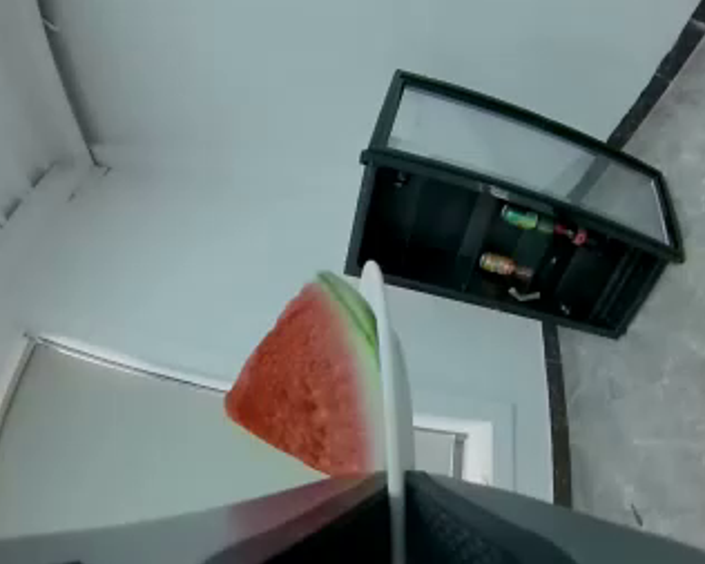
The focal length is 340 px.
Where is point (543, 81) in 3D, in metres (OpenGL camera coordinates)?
(0.713, 0.813, -1.099)

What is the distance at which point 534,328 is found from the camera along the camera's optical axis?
4.727 feet

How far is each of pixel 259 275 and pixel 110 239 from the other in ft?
2.946

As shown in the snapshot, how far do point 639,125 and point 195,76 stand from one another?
1955 mm

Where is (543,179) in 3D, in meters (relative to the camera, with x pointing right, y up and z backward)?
(0.558, 0.321, -0.892)

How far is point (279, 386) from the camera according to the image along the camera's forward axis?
0.129 meters

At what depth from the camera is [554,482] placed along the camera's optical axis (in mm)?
1043

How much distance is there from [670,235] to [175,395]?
196.2 cm

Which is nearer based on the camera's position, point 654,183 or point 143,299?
point 654,183

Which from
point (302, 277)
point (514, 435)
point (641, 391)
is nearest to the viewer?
point (641, 391)

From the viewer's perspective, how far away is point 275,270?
156.9cm

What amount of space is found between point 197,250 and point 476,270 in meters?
1.292

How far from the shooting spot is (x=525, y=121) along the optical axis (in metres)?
0.976

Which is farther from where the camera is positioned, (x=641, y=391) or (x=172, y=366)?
(x=172, y=366)

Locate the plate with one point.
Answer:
(389, 420)

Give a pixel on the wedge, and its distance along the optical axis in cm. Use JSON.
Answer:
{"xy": [311, 382], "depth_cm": 12.5}

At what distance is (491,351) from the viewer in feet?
4.485

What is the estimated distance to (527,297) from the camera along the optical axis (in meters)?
1.050

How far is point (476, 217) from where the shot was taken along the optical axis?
1097 millimetres
